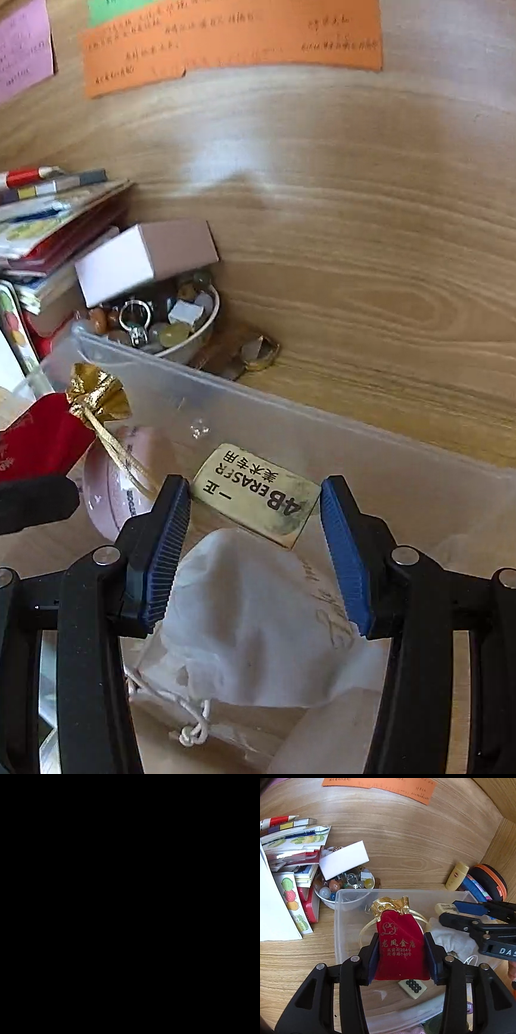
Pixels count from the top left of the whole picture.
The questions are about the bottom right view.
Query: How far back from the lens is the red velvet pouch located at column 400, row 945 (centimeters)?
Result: Maybe 9.3 centimeters.
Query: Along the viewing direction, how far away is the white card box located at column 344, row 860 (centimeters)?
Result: It's roughly 14.6 centimeters from the lens.
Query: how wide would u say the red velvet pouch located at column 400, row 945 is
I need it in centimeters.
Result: Just about 3.7 centimeters.
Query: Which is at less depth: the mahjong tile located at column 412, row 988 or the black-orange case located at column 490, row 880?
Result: The mahjong tile, it seems.
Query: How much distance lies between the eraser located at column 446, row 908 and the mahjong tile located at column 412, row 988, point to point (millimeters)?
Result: That's roughly 120 millimeters.
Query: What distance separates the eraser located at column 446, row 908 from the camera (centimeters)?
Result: 16.4 centimeters or so.
